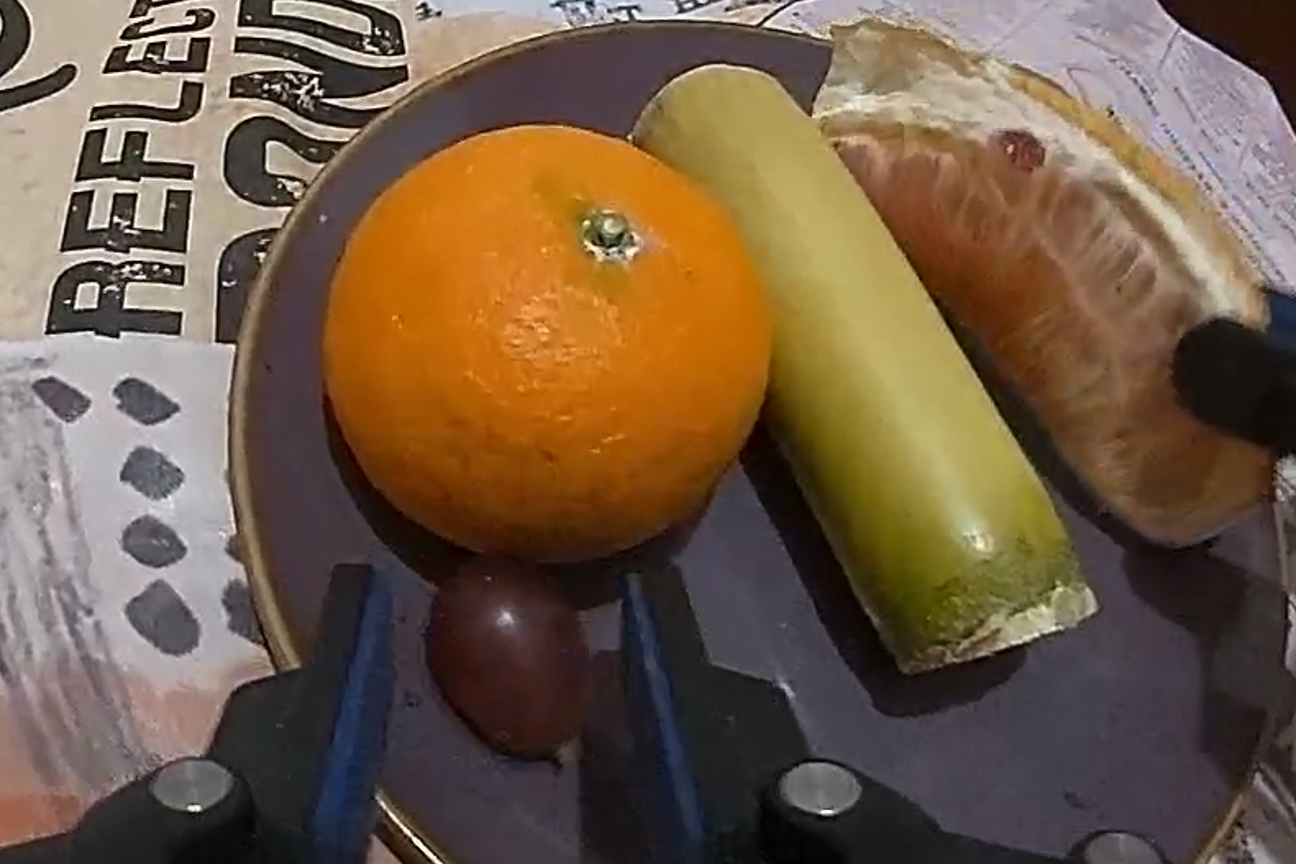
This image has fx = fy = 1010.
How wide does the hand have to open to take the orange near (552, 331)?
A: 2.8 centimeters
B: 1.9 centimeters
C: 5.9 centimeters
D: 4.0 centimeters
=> C
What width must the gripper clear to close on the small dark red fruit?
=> 2.1 centimeters
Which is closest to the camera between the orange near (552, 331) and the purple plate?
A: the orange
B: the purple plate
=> A
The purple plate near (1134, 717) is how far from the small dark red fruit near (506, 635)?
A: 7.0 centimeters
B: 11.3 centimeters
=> B
